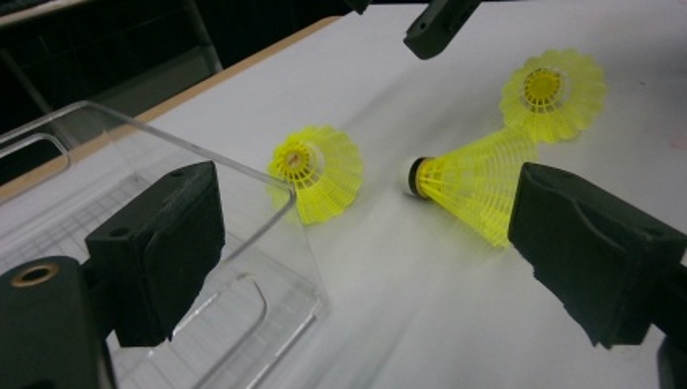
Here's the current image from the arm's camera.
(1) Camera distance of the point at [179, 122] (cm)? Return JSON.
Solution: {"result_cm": 43}
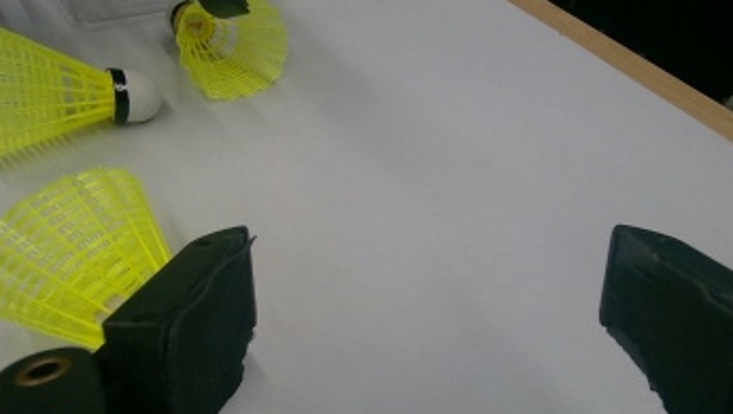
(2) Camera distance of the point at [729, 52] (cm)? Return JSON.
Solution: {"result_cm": 131}
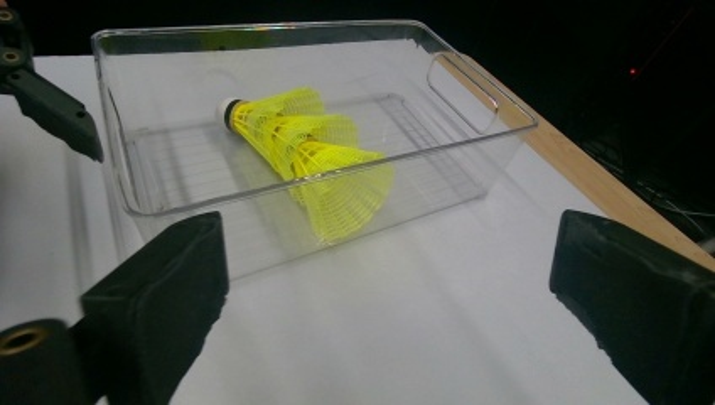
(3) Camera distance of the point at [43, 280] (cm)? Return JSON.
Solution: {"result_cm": 20}
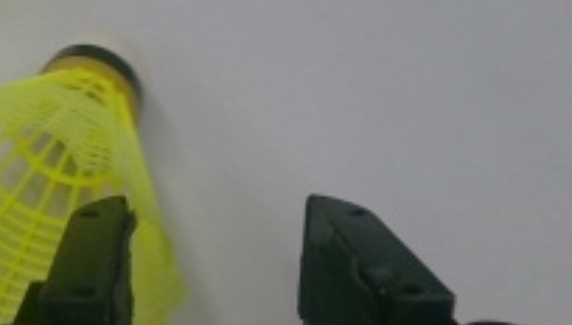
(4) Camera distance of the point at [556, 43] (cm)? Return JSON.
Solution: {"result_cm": 26}
